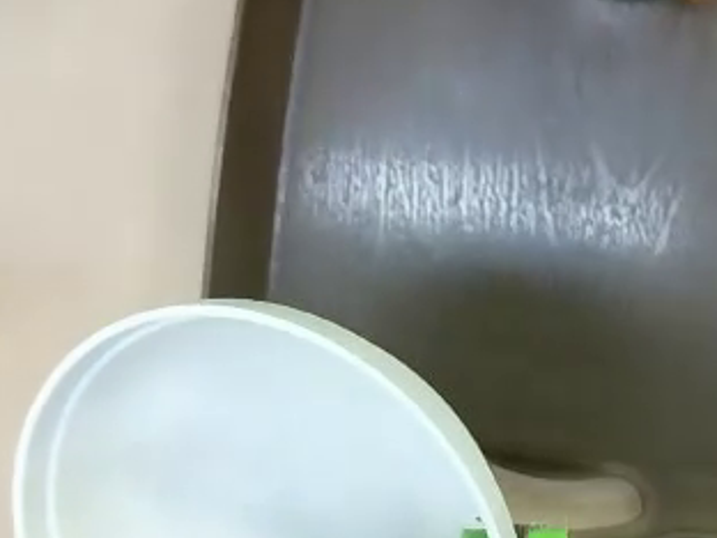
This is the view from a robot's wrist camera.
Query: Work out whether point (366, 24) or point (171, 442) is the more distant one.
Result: point (366, 24)
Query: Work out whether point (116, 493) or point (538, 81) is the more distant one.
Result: point (538, 81)
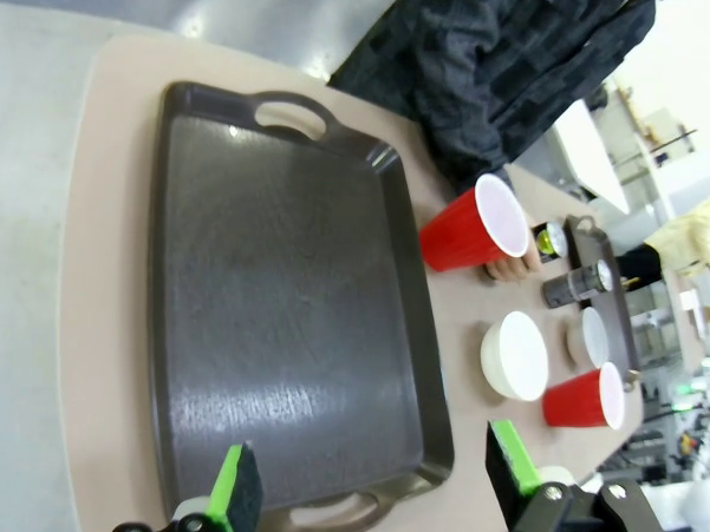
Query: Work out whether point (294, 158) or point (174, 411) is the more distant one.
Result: point (294, 158)
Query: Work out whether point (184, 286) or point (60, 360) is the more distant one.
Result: point (184, 286)
